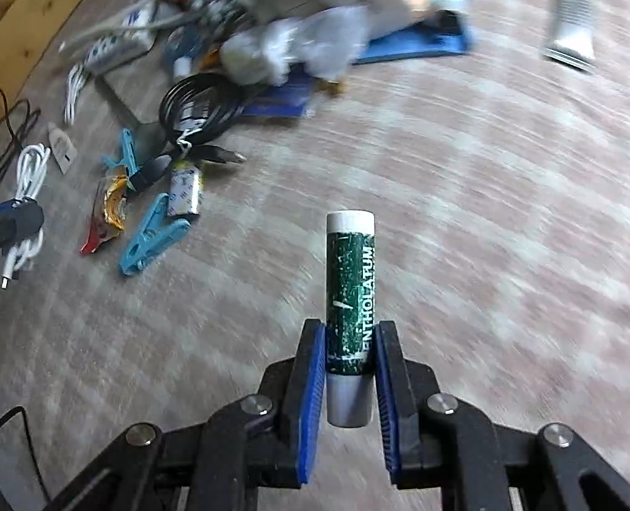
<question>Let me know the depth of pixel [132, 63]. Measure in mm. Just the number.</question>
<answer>306</answer>
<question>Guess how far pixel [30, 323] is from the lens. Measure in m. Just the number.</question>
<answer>0.281</answer>
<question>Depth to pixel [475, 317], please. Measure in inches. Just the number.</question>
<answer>7.1</answer>
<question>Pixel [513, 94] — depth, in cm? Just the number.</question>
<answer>19.4</answer>
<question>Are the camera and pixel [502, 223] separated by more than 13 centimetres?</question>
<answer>yes</answer>
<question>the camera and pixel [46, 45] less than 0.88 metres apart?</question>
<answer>yes</answer>
